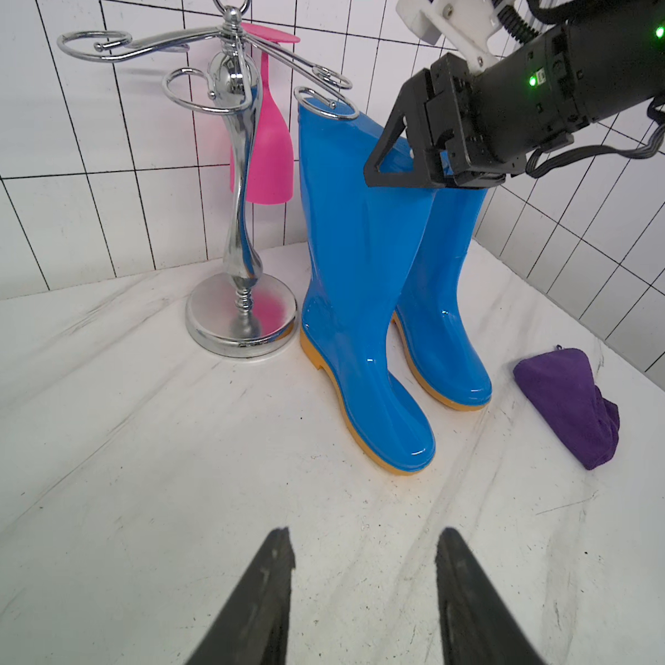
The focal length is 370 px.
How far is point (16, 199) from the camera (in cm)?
41.3
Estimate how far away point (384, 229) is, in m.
0.328
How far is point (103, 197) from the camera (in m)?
0.457
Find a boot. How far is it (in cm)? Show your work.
Location: (364, 223)
Edge pixels: (366, 116), (369, 455)
Size in pixels = sqrt((369 - 366)**2 + (455 - 116)**2) = 339 px
True size ~ 30.7 cm
Depth = focal length * true size / size in pixels = 370 * 30.7 / 339 = 33.5 cm
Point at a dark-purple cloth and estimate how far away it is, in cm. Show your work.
Location: (554, 376)
Edge pixels: (547, 422), (596, 387)
Size in pixels = sqrt((596 - 547)**2 + (422 - 387)**2) = 60 px
True size ~ 7.5 cm
Depth = focal length * true size / size in pixels = 370 * 7.5 / 60 = 46.2 cm
